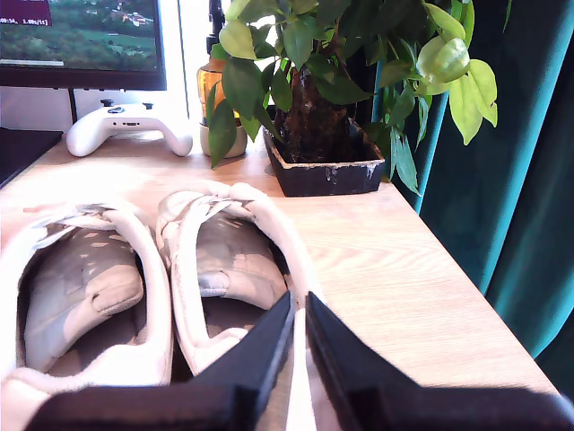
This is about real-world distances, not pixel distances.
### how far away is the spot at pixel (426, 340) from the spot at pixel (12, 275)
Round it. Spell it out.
Twenty-six centimetres.

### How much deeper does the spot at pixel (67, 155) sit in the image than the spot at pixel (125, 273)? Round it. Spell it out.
Thirty centimetres.

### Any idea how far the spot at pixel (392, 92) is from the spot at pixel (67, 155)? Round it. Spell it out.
Forty-one centimetres.

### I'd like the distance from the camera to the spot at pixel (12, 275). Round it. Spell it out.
Twenty centimetres.

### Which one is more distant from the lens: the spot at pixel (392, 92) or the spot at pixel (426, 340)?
The spot at pixel (392, 92).

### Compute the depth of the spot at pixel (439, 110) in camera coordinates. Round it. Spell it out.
Fifty-four centimetres.

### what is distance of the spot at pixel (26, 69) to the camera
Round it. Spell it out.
Forty centimetres.

